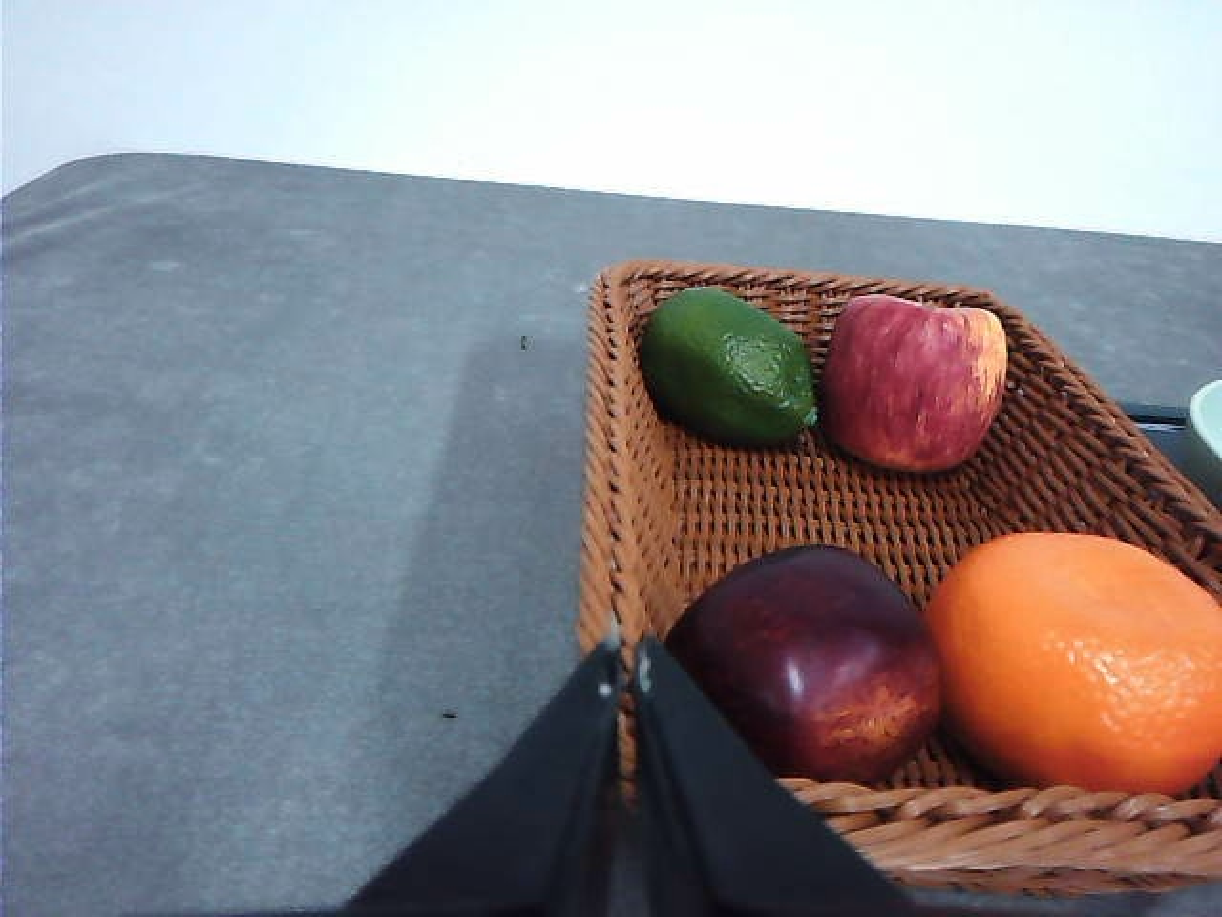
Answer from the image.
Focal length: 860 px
- Measured from the camera, what are the coordinates of the red apple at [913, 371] along x forward, y right, z down? Please use cm.
= (33.0, 10.5, -3.3)
